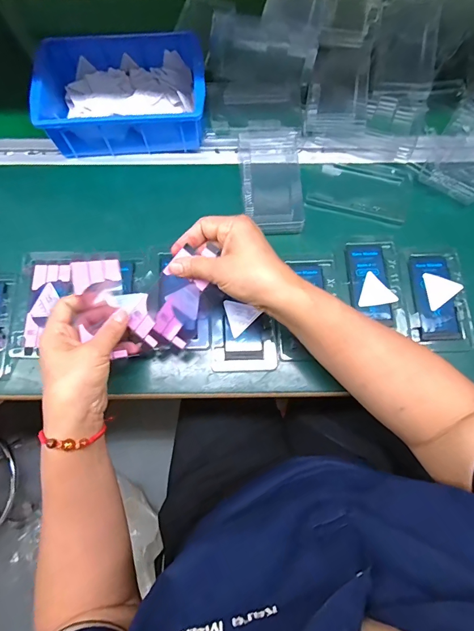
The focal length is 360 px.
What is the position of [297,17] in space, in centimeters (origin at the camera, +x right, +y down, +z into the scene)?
(7.7, -38.2, 46.2)

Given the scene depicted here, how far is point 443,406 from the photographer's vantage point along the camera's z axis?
1.054ft

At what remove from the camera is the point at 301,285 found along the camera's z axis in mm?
321

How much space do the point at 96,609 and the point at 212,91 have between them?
0.59 meters

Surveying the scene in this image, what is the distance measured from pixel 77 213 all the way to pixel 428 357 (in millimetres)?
436

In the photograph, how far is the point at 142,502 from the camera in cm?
100.9

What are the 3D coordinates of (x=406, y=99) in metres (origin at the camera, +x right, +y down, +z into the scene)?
(0.216, -0.275, 0.460)

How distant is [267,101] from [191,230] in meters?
0.25

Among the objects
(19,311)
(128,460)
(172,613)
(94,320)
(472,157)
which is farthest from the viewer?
(128,460)

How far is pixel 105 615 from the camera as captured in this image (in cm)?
31.4

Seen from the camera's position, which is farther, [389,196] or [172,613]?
[389,196]

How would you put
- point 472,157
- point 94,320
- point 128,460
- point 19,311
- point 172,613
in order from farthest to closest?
1. point 128,460
2. point 472,157
3. point 19,311
4. point 94,320
5. point 172,613

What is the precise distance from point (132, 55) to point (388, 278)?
44.0 cm

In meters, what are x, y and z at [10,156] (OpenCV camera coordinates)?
(-0.308, -0.216, 0.491)

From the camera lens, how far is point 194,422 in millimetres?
595

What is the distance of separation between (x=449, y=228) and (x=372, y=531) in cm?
36.7

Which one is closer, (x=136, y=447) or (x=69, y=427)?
(x=69, y=427)

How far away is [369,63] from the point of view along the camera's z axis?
464mm

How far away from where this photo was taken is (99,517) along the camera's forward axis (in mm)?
337

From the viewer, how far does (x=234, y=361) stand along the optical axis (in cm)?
41.0

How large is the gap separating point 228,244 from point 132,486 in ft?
2.99

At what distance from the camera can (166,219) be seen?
1.488 ft

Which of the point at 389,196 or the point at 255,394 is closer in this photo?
the point at 255,394
